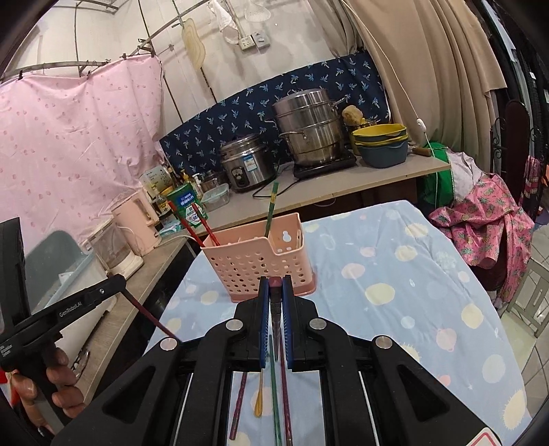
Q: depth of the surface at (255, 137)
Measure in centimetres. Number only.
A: 97.2
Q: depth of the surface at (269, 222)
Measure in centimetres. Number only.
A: 38.9
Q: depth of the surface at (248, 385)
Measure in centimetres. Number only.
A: 26.4
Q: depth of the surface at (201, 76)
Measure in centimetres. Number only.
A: 106.9
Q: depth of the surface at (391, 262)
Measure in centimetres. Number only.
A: 37.8
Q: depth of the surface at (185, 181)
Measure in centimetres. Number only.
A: 117.0
